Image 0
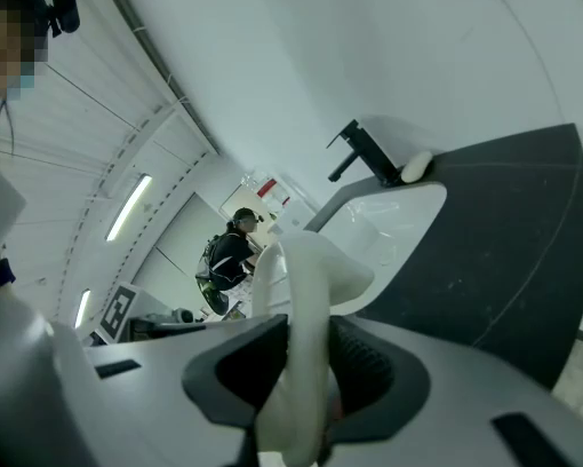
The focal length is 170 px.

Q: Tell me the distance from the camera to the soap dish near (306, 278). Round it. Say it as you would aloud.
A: eleven centimetres
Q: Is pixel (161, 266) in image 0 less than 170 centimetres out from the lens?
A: no
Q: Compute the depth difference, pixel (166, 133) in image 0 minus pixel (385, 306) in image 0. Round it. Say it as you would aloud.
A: one hundred eighty-two centimetres
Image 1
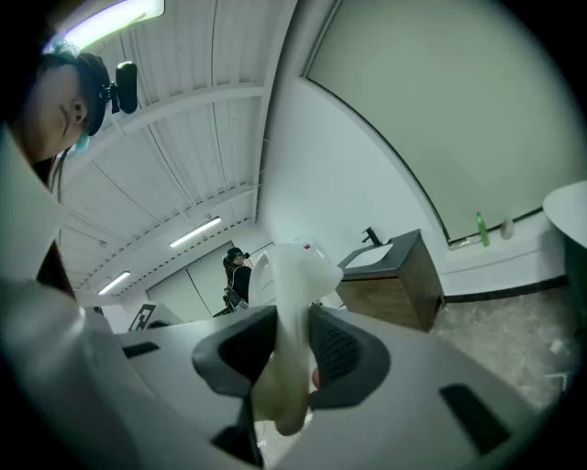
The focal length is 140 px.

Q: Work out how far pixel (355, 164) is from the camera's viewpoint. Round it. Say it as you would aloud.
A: ninety-nine centimetres
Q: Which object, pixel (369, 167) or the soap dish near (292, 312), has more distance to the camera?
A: pixel (369, 167)
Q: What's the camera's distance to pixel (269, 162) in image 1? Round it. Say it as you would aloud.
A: two hundred five centimetres
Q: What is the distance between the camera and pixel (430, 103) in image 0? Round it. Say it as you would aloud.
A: twenty centimetres
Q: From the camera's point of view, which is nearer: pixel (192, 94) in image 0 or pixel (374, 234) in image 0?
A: pixel (374, 234) in image 0
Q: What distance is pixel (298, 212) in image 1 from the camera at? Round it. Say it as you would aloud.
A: two hundred nine centimetres
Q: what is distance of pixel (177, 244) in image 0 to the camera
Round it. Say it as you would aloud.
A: three hundred sixty-five centimetres
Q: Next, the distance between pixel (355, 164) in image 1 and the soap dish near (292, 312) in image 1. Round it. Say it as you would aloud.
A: one hundred twenty-one centimetres
